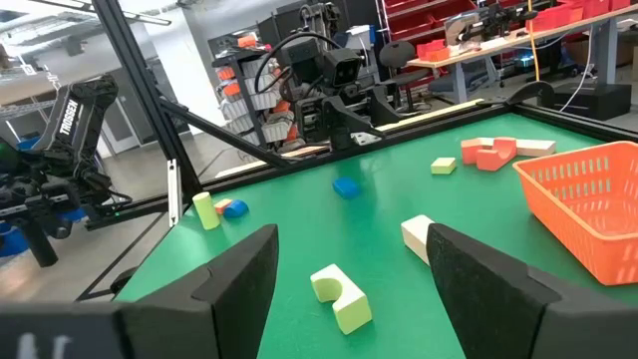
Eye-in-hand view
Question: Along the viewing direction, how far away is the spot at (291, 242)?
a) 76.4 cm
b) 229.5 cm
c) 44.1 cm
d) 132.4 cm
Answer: c)

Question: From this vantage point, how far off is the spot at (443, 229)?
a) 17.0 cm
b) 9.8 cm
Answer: b)

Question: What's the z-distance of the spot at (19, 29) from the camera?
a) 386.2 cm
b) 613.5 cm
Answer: a)

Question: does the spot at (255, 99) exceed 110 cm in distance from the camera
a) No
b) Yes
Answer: b)

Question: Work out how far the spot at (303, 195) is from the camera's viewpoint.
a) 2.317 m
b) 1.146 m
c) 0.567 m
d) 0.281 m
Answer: c)

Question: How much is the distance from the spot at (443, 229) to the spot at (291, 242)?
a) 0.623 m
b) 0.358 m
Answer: b)

